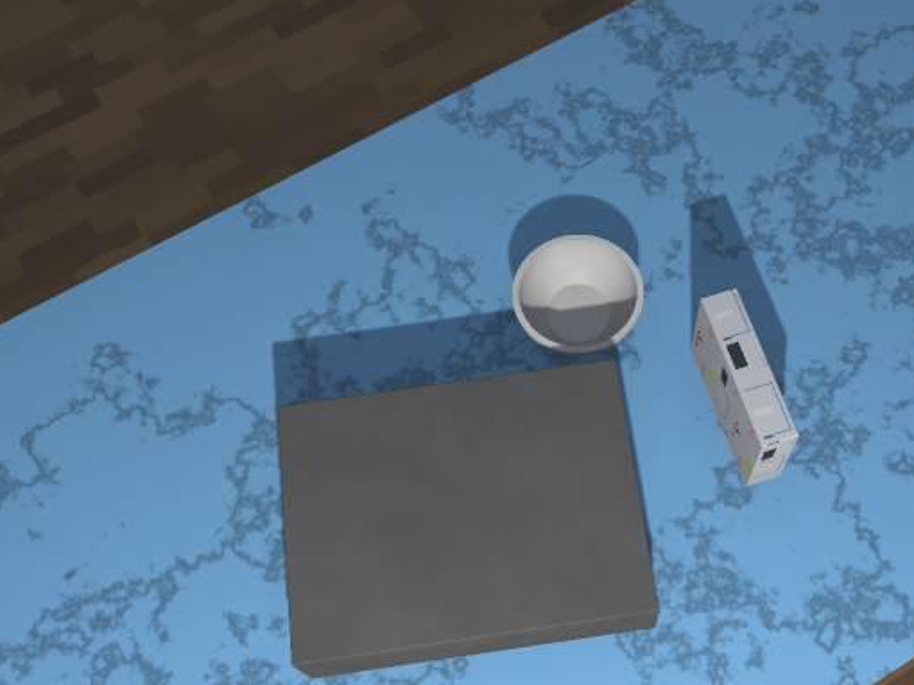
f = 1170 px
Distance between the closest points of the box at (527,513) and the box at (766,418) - 6 centimeters
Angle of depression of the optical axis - 65 degrees
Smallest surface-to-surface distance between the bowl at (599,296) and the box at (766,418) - 4 centimeters
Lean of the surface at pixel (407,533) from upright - 90 degrees
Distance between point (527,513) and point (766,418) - 16 centimeters
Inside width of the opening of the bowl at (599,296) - 8 centimeters
